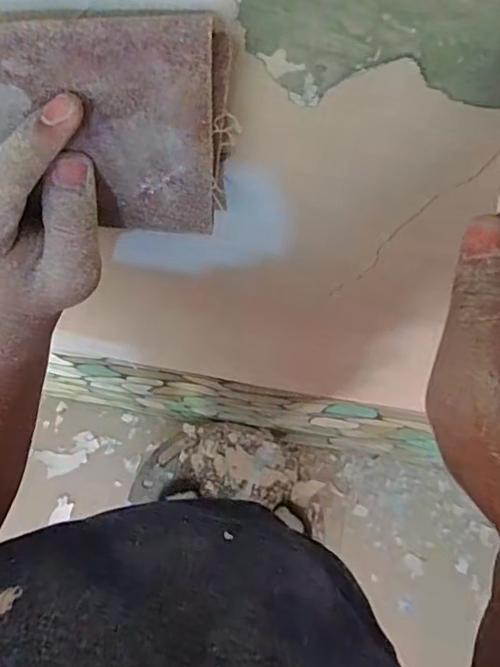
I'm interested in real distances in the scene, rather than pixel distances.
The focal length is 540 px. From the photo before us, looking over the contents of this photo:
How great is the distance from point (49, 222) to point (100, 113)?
0.055 m

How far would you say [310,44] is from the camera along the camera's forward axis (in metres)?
0.169

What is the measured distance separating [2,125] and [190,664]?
0.234 m

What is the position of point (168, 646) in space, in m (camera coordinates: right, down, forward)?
(-0.039, 0.135, 0.256)

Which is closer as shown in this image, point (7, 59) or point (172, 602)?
point (7, 59)

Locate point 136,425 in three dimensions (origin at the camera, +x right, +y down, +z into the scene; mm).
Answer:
(-394, 292, 1828)

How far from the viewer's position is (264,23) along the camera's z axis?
6.40 inches

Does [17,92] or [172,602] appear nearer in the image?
[17,92]

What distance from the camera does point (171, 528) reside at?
1.443 feet

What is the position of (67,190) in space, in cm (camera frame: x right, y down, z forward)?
(-7.8, -6.2, 21.5)

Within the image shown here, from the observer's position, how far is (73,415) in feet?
5.878

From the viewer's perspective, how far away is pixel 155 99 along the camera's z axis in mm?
180

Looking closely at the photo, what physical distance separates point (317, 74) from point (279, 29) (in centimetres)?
2.4

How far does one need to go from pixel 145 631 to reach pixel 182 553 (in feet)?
0.382

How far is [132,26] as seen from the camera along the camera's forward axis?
15.2 cm

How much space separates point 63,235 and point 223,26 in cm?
10.8

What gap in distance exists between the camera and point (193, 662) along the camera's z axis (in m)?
0.249

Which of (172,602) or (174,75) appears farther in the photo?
(172,602)

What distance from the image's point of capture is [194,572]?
0.347 metres

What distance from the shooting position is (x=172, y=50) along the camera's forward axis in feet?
0.518

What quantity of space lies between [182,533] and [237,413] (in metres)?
0.974
